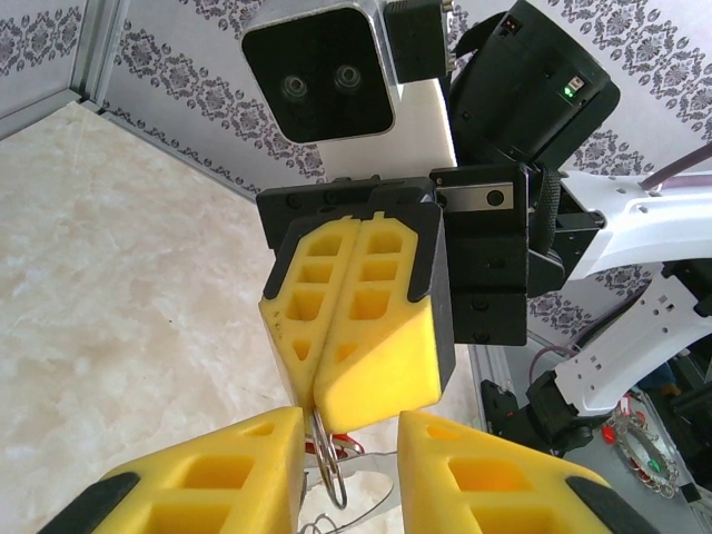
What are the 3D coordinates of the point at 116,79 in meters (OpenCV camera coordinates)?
(-0.361, -0.297, 0.674)

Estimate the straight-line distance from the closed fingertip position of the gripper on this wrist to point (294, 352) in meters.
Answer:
0.028

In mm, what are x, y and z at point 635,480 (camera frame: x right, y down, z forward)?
(502, 366, 756)

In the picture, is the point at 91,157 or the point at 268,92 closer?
the point at 268,92

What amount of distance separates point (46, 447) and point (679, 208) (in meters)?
0.477

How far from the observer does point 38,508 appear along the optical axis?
0.300 metres

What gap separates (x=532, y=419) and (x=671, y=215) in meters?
0.388

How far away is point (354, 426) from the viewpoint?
0.361ft

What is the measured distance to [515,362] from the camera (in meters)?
0.802

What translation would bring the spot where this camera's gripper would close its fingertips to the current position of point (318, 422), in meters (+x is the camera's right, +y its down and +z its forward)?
(-0.008, 0.002, 0.012)

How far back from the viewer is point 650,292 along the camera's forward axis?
43.6cm

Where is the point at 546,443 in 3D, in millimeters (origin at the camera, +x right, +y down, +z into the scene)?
(257, 223, 562)

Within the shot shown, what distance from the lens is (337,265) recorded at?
0.130 metres

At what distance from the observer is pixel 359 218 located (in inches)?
5.67

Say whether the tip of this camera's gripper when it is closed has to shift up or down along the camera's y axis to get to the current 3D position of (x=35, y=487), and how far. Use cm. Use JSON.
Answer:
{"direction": "down", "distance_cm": 12.0}

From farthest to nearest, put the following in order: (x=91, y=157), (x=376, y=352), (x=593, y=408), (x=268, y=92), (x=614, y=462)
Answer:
(x=614, y=462) → (x=91, y=157) → (x=593, y=408) → (x=268, y=92) → (x=376, y=352)

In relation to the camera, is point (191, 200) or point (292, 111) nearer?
point (292, 111)

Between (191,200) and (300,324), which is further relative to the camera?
(191,200)

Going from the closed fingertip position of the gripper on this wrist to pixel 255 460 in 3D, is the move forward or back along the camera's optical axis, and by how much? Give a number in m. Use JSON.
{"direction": "back", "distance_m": 0.024}

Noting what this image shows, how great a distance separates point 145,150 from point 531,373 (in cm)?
74.0

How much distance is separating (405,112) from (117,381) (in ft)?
1.179

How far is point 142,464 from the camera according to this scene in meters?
0.067

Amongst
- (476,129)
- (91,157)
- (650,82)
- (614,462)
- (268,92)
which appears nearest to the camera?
(268,92)

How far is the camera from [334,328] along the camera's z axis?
114 mm

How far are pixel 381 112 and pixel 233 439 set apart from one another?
0.356ft

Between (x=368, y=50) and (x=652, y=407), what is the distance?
1183 mm

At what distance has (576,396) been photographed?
20.61 inches
